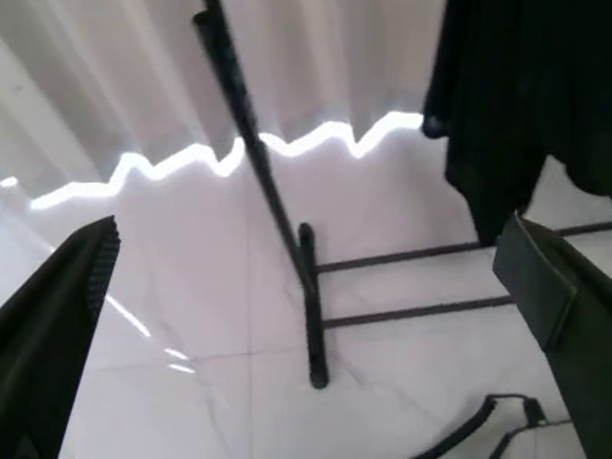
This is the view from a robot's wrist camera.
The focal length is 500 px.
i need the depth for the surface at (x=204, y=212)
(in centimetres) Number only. 130.4
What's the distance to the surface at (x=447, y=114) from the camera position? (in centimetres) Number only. 74.7
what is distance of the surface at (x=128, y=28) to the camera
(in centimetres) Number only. 108.2
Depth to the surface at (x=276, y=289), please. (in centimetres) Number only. 117.9
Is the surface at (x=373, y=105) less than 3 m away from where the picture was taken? Yes
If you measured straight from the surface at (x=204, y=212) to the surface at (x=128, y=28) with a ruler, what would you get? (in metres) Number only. 0.475
